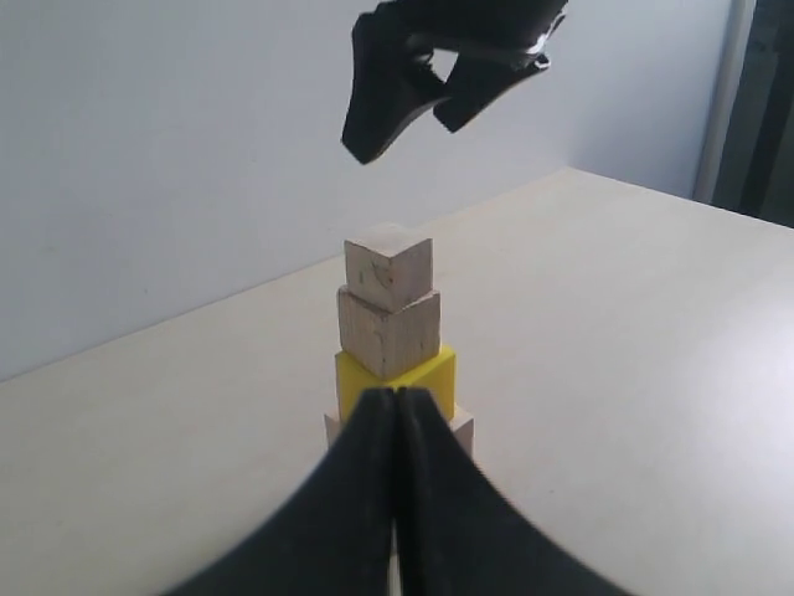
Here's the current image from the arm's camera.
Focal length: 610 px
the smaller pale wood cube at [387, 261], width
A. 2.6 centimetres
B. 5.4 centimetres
B. 5.4 centimetres
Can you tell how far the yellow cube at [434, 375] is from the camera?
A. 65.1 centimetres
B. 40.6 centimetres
B. 40.6 centimetres
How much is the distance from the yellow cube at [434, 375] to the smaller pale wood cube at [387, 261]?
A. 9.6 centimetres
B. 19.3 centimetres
A. 9.6 centimetres
